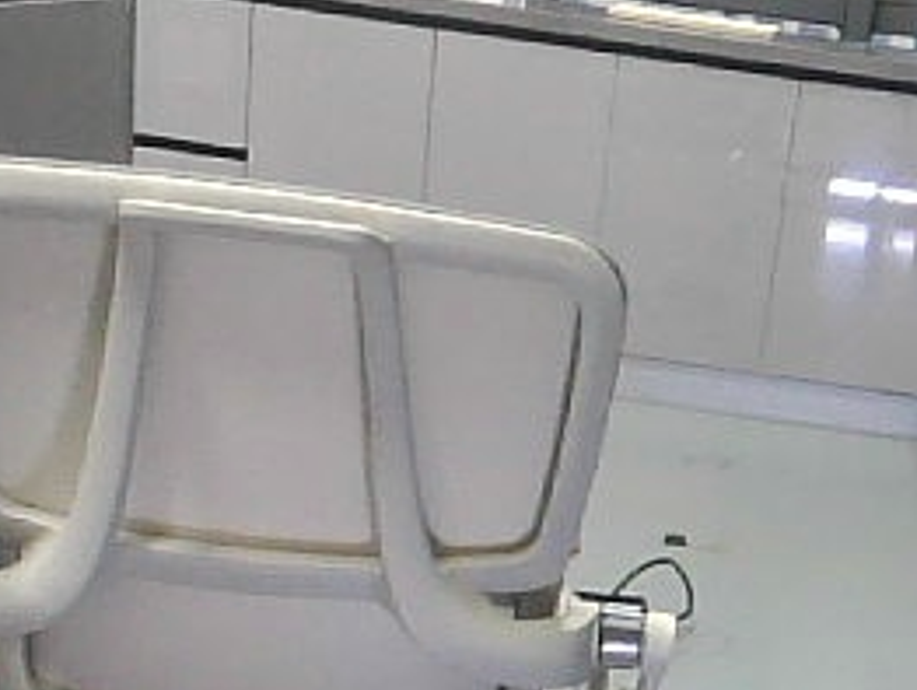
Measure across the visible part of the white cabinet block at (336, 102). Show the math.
True span ≈ 38.6 cm
Edges: (251, 96), (426, 109)
Span in the image = √((426 - 251)² + (109 - 96)²) = 175 px
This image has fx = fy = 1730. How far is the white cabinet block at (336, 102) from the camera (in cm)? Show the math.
Depth = focal length · true span / span in the image = 1730 · 38.6 / 175 = 381.6 cm
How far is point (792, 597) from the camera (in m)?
2.905
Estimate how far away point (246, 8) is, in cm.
376.7
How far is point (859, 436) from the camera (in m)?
3.947
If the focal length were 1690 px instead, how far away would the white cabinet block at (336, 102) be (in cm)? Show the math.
Depth = focal length · true span / span in the image = 1690 · 38.6 / 175 = 372.8 cm
